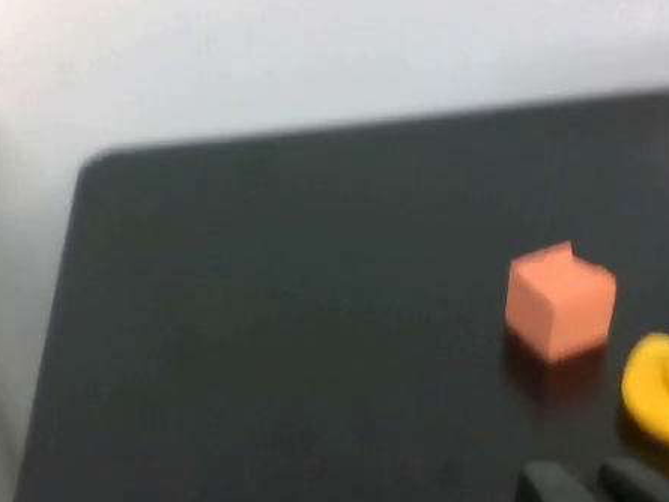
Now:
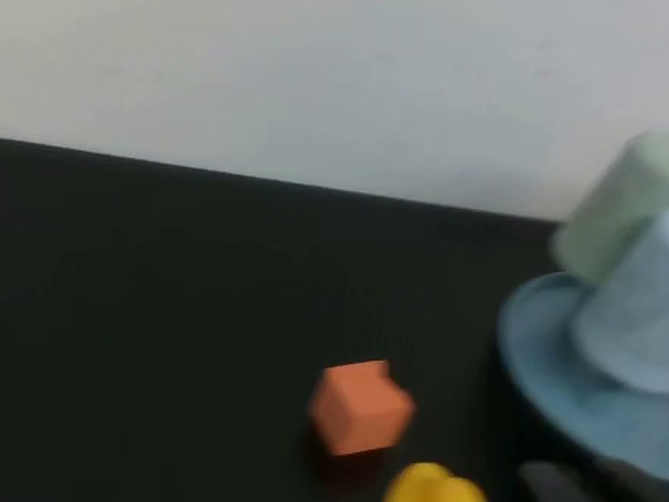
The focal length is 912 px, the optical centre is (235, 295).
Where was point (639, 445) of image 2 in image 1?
out of view
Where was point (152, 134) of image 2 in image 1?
[262, 98]
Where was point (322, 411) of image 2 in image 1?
[518, 313]
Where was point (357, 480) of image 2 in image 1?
[578, 376]
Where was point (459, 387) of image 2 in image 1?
[667, 260]
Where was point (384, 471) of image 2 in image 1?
[607, 366]
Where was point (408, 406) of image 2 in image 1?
[608, 284]
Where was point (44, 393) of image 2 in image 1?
[216, 361]
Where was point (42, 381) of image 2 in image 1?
[211, 350]
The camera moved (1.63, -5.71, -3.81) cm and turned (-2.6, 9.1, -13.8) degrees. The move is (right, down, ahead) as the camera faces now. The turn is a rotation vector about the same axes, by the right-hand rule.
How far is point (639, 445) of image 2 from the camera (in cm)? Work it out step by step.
Match in image 1: out of view, so can't triangulate
Depth by eye: about 59.8 cm
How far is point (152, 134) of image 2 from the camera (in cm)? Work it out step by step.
Match in image 1: (262, 98)
Lens distortion: small
Corrected for the turn = (262, 98) rotated by (2.6, -9.1, 13.8) degrees = (170, 49)
Parallax in y = 49 - 134 = -85 px
Pixels from centre = 49 - 295 = -246 px
Depth = (focal length * move down - pixels from centre * move ahead) / parallax = (912 * (-5.71) - (-246) * (-3.81)) / (-85) = (-5207.52 - 937.26) / (-85) = -6144.78 / (-85) = 72.3 cm
